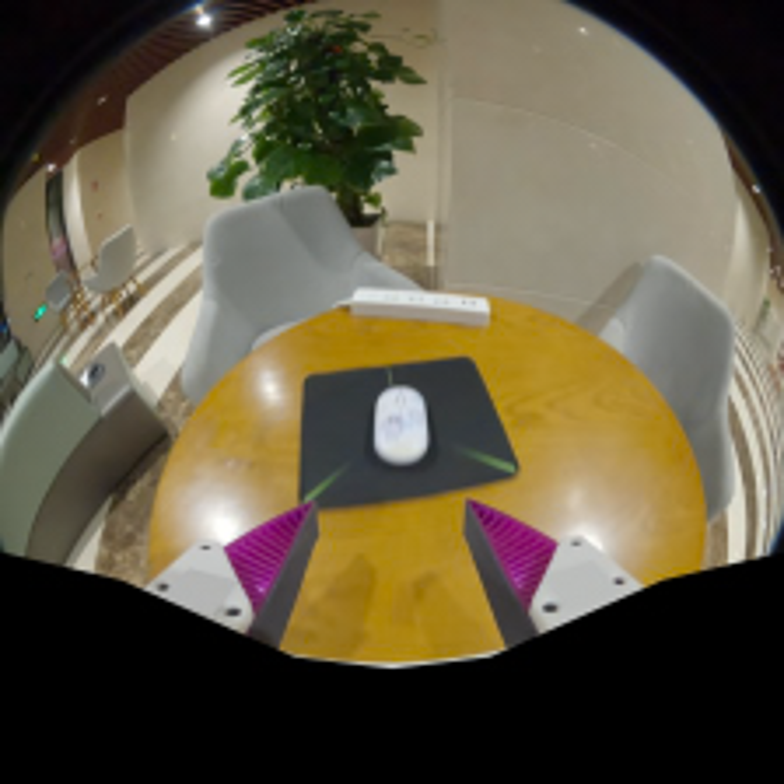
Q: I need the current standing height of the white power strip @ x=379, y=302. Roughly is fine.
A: 0.03 meters.
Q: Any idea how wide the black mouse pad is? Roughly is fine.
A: 0.24 meters.
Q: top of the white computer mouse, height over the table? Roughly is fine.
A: 0.03 meters.
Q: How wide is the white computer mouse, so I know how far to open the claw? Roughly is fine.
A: 0.06 meters.
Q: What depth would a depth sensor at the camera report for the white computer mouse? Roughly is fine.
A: 0.35 meters.
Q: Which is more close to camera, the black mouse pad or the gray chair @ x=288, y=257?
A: The black mouse pad.
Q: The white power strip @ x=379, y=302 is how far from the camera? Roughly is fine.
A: 0.51 meters.
